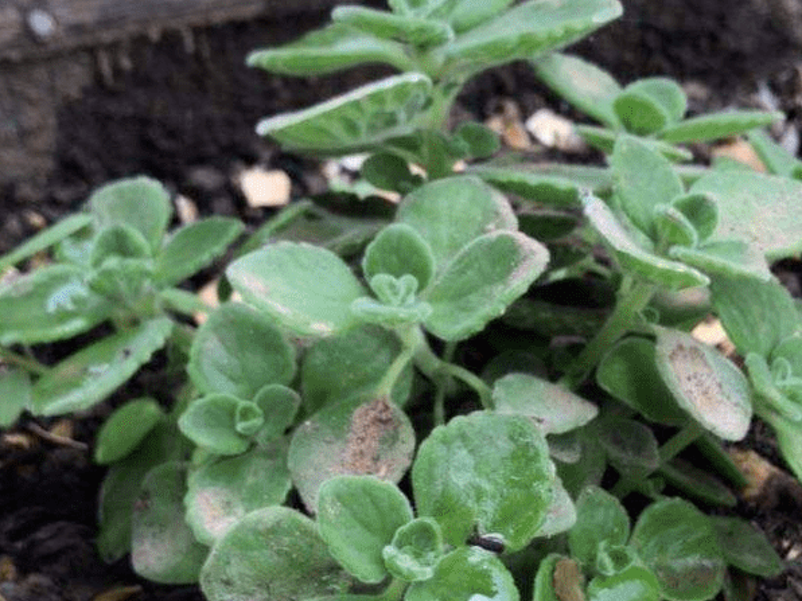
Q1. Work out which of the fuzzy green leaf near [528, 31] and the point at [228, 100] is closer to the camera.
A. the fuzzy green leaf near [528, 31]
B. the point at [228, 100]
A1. A

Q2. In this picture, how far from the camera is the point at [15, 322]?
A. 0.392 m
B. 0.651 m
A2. A

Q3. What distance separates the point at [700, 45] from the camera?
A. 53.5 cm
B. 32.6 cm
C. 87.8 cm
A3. A

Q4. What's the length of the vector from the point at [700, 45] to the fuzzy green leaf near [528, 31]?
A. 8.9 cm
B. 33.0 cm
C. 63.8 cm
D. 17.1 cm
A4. D

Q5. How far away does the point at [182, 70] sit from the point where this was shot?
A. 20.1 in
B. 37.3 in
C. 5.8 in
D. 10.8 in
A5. A

